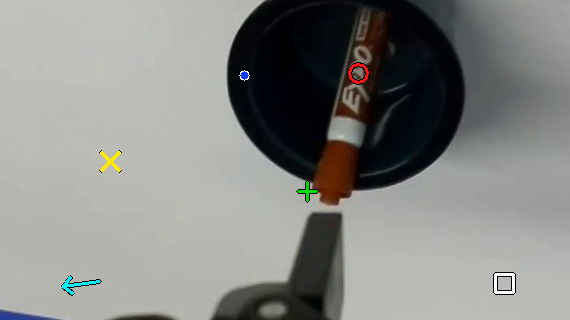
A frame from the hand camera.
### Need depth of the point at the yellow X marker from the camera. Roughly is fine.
Approximately 19 in.

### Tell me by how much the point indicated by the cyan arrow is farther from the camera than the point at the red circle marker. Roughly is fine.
Estimated 8 in.

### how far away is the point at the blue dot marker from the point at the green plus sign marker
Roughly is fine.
Just about 6 in.

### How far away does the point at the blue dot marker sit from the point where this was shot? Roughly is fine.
That's 13 in.

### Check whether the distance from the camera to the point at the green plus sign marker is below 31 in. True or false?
True.

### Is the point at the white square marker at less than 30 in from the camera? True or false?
True.

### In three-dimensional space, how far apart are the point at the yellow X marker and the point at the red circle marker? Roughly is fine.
The distance is about 8 in.

